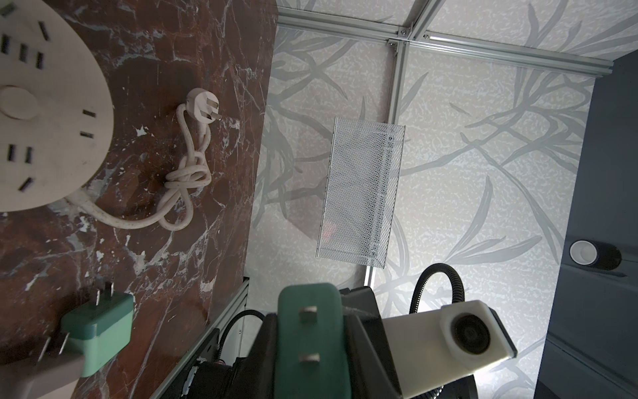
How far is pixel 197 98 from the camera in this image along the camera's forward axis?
262 millimetres

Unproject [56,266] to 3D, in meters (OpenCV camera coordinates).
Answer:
(-0.191, 0.046, 0.163)

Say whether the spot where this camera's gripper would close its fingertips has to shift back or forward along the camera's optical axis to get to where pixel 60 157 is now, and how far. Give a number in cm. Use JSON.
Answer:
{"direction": "forward", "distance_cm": 3.5}

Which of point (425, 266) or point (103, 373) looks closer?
point (103, 373)

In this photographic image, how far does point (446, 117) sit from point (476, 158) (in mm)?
147

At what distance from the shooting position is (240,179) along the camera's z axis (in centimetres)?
50.1

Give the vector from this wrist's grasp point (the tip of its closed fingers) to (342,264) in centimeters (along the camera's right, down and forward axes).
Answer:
(7.8, 13.9, 60.2)

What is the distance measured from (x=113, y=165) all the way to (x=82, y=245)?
6.5cm

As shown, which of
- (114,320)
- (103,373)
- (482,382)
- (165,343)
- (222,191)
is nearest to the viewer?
(114,320)

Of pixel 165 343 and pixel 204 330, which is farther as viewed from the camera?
pixel 204 330

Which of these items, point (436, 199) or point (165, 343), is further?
point (436, 199)

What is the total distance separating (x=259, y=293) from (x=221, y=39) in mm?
619

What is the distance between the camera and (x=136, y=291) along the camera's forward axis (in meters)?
0.24

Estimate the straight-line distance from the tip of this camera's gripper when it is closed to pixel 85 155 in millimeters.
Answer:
173

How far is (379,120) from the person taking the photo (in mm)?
674

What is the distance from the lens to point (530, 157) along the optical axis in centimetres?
67.3

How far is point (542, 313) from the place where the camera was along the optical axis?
68.6 cm

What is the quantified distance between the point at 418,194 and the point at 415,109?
0.24 meters

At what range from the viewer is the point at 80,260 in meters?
0.18

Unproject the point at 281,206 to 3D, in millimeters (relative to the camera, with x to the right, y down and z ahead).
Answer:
(-109, 23, 686)

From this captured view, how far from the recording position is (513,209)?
2.231ft

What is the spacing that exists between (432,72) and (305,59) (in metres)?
0.38

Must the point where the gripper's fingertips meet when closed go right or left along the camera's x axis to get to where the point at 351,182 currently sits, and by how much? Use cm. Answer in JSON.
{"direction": "right", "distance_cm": 9.5}

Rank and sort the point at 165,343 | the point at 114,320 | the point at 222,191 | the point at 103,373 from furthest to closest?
the point at 222,191 > the point at 165,343 > the point at 103,373 > the point at 114,320

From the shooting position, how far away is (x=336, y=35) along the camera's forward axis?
658 millimetres

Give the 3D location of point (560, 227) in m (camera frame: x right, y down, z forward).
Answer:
(0.737, 0.082, 0.677)

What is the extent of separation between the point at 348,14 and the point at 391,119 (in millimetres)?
295
